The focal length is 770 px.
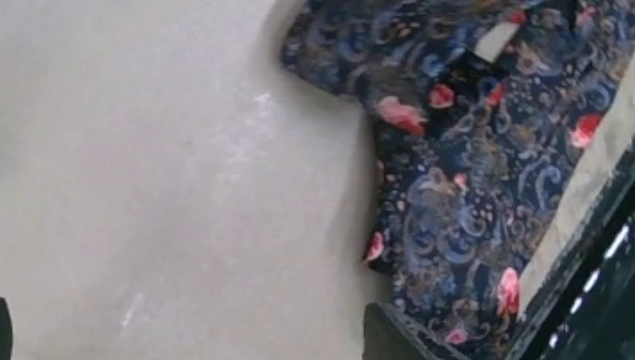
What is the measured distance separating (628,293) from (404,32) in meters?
0.216

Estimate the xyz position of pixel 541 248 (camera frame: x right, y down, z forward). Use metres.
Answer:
(0.104, 0.032, 0.378)

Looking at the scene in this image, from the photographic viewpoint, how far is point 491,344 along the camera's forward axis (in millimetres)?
330

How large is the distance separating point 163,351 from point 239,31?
12.9 cm

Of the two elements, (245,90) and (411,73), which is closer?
(411,73)

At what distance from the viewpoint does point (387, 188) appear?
312 mm

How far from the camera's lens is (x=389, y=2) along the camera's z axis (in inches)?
10.58

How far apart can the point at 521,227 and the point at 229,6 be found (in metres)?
0.169

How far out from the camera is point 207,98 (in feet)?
0.954

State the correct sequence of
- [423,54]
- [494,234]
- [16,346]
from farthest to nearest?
[494,234] → [16,346] → [423,54]

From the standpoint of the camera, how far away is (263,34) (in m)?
0.297

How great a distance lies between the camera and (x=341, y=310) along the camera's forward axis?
334 mm

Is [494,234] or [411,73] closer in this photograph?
[411,73]

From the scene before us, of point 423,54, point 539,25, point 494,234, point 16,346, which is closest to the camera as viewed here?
point 423,54

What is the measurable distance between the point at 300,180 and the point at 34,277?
0.111m

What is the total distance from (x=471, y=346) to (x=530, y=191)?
0.080m

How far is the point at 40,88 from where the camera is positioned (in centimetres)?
26.3

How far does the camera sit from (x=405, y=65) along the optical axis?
255mm

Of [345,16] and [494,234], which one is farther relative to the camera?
[494,234]

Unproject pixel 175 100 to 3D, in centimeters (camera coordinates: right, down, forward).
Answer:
(-5.4, -3.0, 28.6)

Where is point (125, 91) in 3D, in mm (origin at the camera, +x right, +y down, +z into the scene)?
(-71, -32, 277)

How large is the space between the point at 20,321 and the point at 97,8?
4.64 inches

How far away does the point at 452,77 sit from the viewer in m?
0.298
